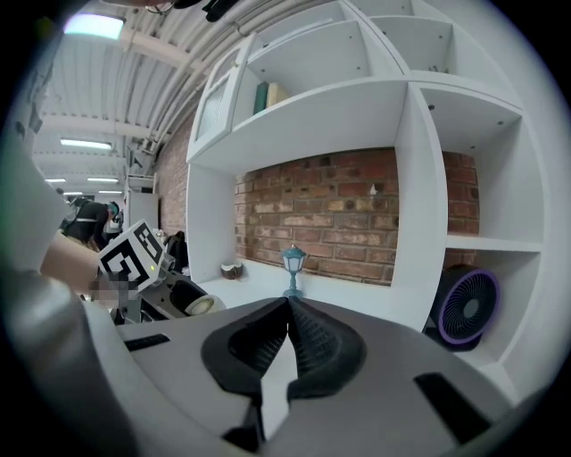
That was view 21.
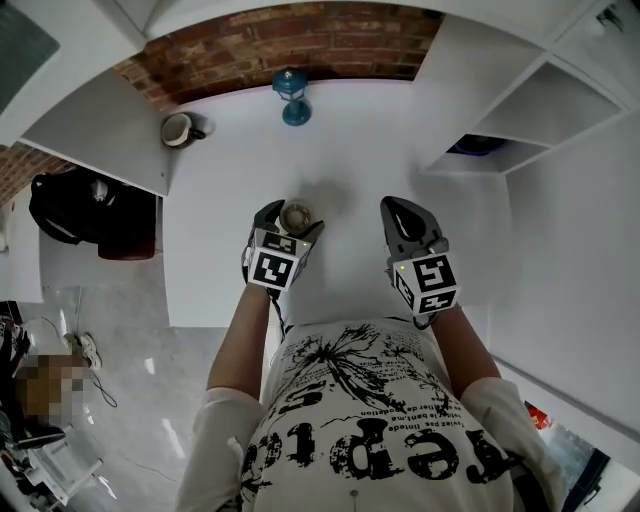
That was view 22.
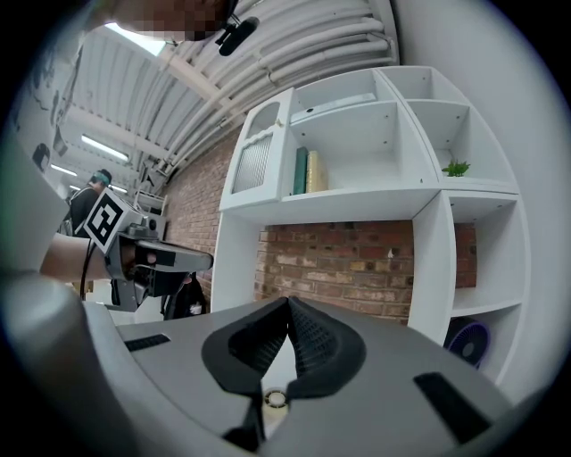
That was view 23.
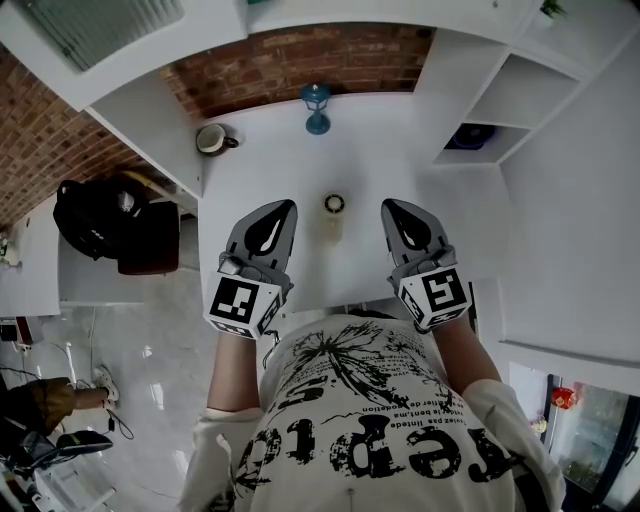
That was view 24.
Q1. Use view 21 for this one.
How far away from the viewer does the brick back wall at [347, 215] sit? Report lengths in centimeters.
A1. 48.4 cm.

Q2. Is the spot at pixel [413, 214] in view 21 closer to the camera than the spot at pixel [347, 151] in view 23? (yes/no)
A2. Yes.

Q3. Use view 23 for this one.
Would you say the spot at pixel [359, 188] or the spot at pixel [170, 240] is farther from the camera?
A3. The spot at pixel [170, 240].

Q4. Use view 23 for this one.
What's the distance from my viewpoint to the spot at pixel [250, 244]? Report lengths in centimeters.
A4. 68.3 cm.

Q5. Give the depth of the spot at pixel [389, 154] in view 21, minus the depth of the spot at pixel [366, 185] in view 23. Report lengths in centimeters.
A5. -12.9 cm.

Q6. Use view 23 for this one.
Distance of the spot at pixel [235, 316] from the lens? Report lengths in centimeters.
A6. 7.0 cm.

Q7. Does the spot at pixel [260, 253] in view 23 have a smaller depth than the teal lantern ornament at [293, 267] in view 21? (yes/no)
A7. No.

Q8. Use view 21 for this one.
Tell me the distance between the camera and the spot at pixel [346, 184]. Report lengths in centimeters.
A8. 47.7 cm.

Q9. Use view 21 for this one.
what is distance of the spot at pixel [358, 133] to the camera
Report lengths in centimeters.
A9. 29.7 cm.

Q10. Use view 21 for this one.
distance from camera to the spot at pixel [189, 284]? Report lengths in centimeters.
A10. 21.6 cm.

